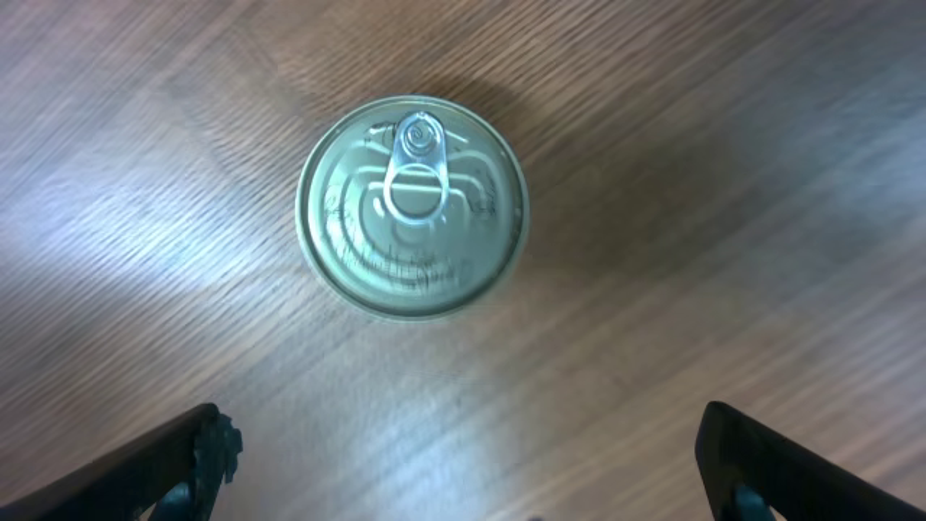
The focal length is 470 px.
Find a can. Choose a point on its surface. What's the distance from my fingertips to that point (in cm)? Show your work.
Where the fingertips would meet: pixel (458, 427), depth ≈ 9.5 cm
Can: pixel (413, 207), depth ≈ 15.4 cm
Ahead = object depth - fingertip depth = 15.4 - 9.5 = 5.9 cm
Right of the fingertips ≈ -1.5 cm
Down from the fingertips ≈ -5.1 cm
Straight-line distance = √(ahead² + right² + down²) = √(5.9² + (-1.5)² + (-5.1)²) = 7.9 cm
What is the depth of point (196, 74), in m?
0.165
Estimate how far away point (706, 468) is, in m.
0.092
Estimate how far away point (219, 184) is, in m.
0.176
